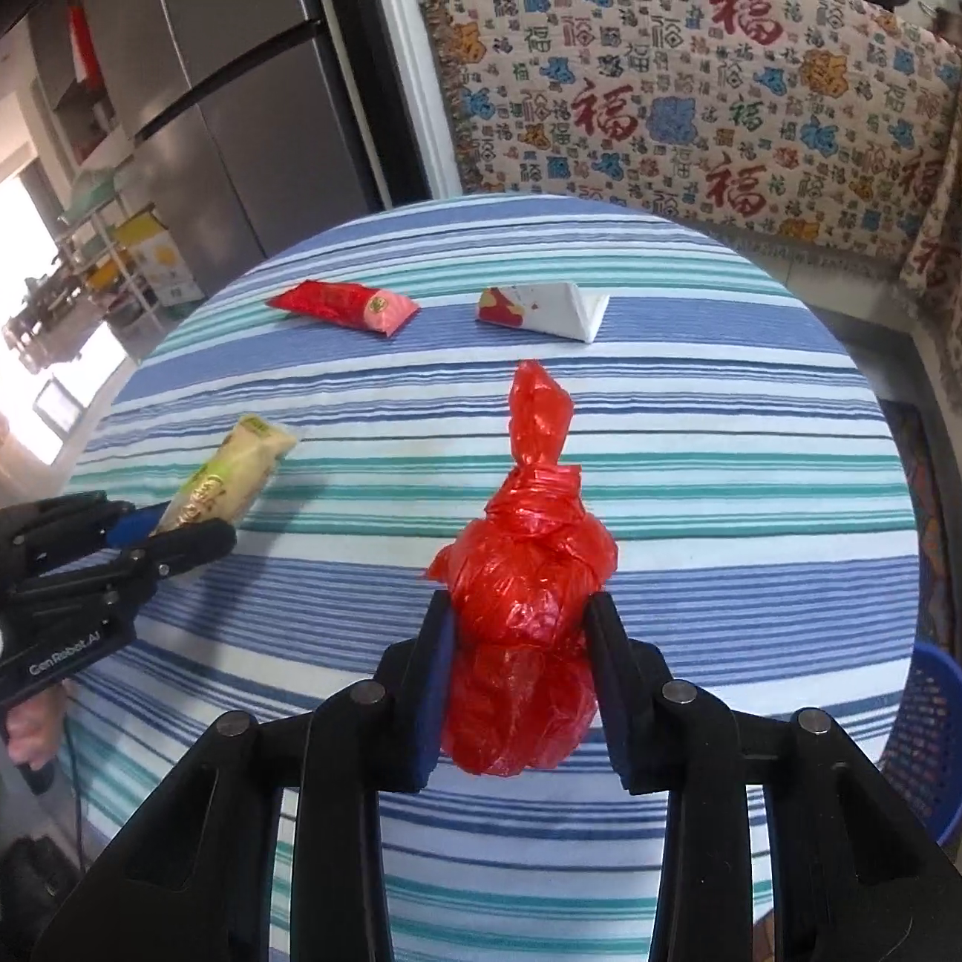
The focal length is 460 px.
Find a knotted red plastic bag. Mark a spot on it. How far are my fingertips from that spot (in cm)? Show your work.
Where the fingertips would meet: pixel (521, 614), depth ≈ 12.9 cm
Knotted red plastic bag: pixel (531, 584), depth ≈ 10.9 cm
Ahead = object depth − fingertip depth = 10.9 − 12.9 = -2.0 cm
Right of the fingertips ≈ 0.2 cm
Down from the fingertips ≈ -1.3 cm
Total distance = √(ahead² + right² + down²) = √((-2.0)² + 0.2² + (-1.3)²) = 2.4 cm
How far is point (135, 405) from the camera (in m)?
0.317
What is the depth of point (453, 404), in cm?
25.4
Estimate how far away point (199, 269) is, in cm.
113.7
